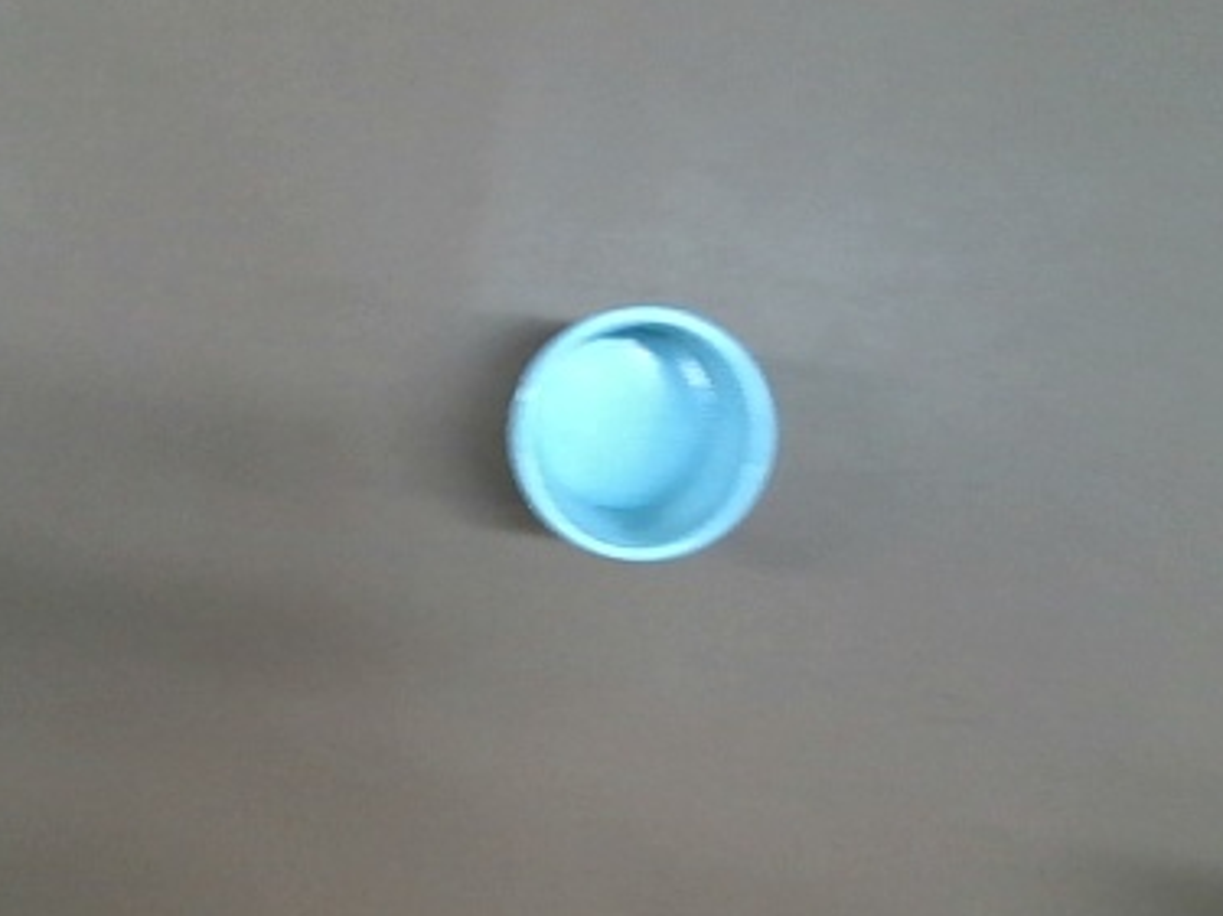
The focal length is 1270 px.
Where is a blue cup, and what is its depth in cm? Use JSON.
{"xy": [640, 425], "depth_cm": 53.0}
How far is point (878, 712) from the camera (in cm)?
56.0
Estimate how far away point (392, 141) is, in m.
0.52
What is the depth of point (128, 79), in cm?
51.3
